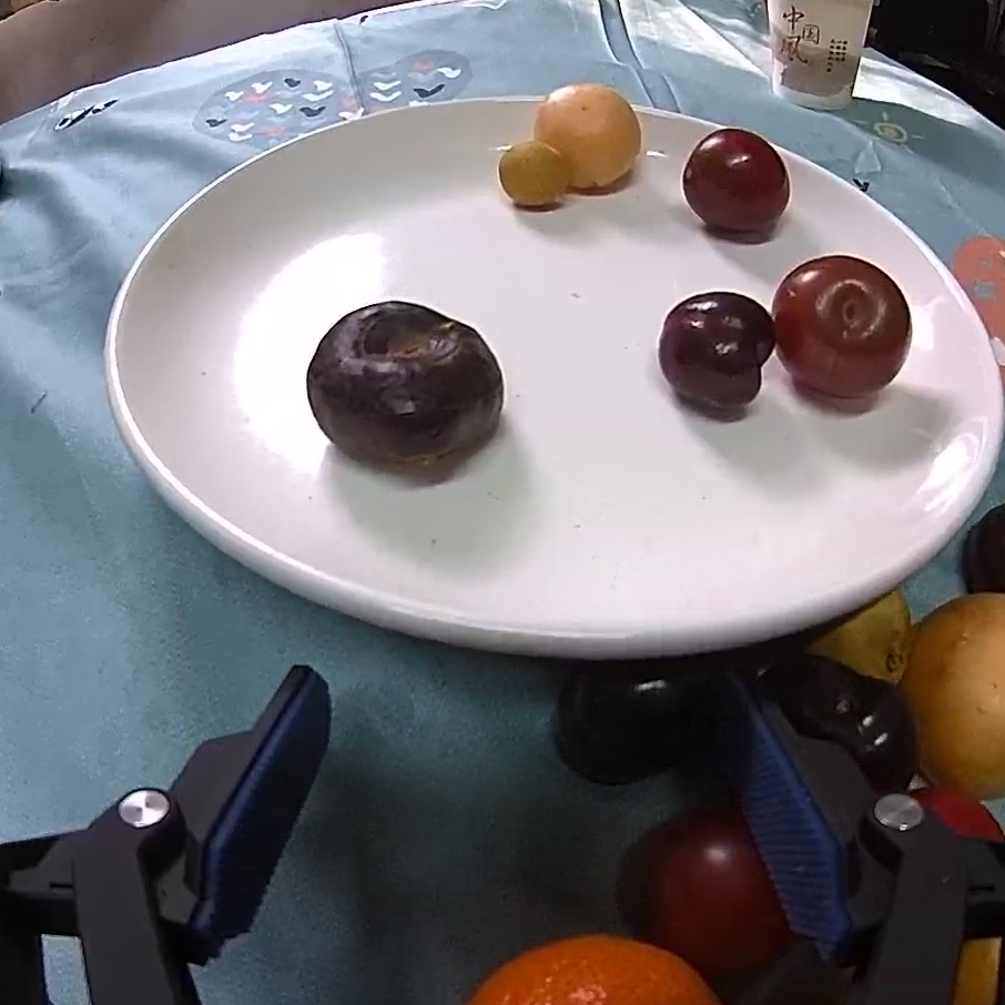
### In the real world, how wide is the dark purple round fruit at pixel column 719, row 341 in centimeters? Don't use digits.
three centimetres

